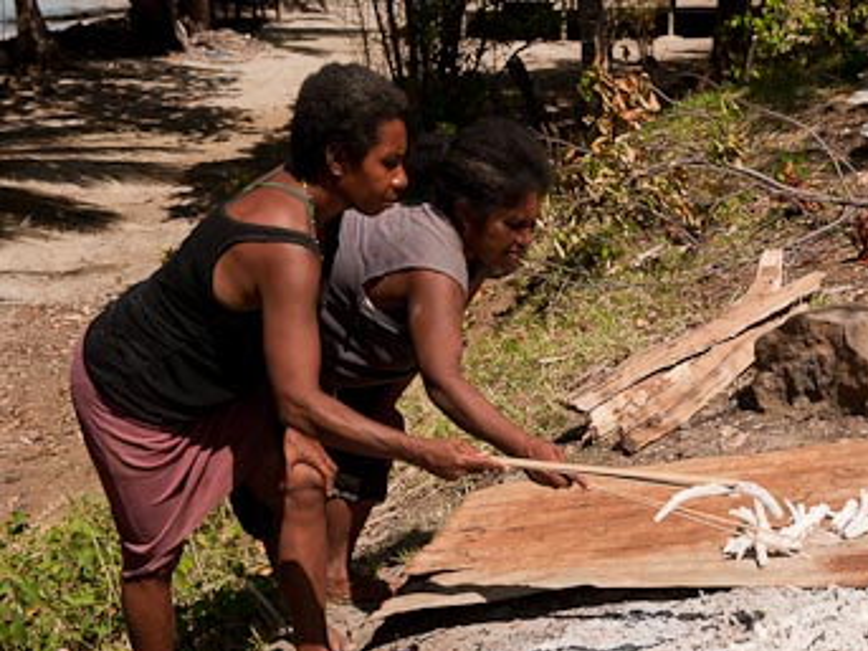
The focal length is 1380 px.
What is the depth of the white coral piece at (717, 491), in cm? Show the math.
Endpoints: (655, 513), (783, 510)
True span ≈ 32.6 cm
Span in pixels = √((783 − 655)² + (513 − 510)²) = 128 px
Distance from the camera = focal length × true span / span in pixels = 1380 × 32.6 / 128 = 351.5 cm
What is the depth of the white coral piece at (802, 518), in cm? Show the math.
Endpoints: (787, 510), (831, 510)
True span ≈ 11.4 cm
Span in pixels = 831 − 787 = 44 px
Distance from the camera = focal length × true span / span in pixels = 1380 × 11.4 / 44 = 357.5 cm
